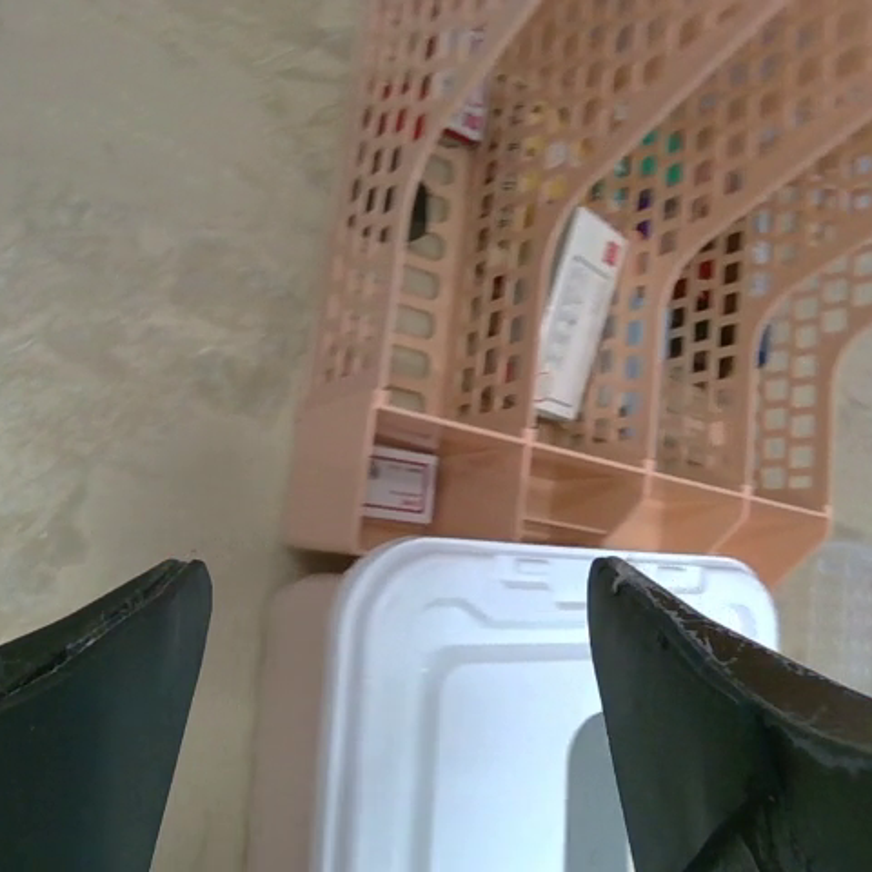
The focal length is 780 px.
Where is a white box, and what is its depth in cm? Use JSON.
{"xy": [587, 271], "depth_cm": 43.3}
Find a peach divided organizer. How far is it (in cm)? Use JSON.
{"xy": [769, 131], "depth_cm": 38.4}
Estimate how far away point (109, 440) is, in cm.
35.4
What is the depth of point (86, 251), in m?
0.355
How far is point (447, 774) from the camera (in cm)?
25.5
